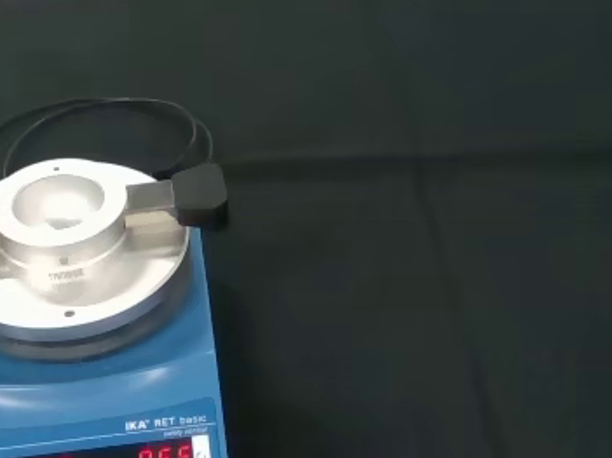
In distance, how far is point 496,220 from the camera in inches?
29.89

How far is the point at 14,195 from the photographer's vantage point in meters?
0.593

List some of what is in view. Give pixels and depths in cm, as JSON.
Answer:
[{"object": "blue hotplate stirrer", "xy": [75, 427], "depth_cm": 55.2}]

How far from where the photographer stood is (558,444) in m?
0.615

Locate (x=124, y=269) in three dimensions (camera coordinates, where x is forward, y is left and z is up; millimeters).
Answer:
(588, 101, -22)

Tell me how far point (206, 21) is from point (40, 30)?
0.487 feet

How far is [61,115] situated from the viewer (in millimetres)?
845

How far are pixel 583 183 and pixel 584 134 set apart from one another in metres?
0.062

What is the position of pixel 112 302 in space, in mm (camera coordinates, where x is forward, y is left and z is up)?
(573, 105, -40)

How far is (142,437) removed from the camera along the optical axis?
551mm

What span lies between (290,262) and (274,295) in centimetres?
3.3

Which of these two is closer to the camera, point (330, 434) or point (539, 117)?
point (330, 434)

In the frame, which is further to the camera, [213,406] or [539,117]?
[539,117]

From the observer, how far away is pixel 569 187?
78.7 centimetres

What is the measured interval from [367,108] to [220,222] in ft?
0.960

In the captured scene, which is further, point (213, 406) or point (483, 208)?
point (483, 208)

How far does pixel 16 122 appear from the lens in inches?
32.98

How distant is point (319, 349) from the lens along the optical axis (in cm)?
66.3
